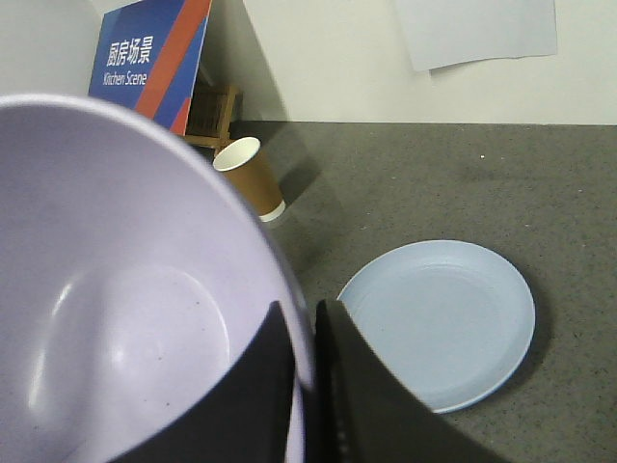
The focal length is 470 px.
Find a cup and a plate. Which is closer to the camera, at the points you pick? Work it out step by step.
Cup: pixel (243, 163), depth: about 74.8 cm
Plate: pixel (442, 309), depth: about 54.1 cm
Compare the depths: 54.1 < 74.8
Answer: plate
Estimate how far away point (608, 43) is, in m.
0.593
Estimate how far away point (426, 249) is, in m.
0.596
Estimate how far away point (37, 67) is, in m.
1.212
